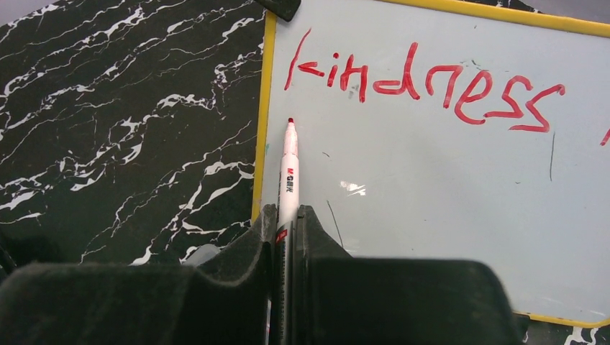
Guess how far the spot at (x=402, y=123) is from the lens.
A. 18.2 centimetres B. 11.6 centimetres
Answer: A. 18.2 centimetres
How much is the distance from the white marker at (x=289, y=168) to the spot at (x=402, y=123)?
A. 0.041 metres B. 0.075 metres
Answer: B. 0.075 metres
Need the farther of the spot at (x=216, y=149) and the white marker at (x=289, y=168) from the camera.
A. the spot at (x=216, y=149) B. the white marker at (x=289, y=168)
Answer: A. the spot at (x=216, y=149)
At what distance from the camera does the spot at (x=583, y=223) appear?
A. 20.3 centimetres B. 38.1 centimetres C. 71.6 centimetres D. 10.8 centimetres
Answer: A. 20.3 centimetres
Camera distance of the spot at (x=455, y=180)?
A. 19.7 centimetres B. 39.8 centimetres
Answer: A. 19.7 centimetres
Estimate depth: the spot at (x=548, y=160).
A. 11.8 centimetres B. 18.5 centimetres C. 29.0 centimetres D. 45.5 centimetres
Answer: B. 18.5 centimetres
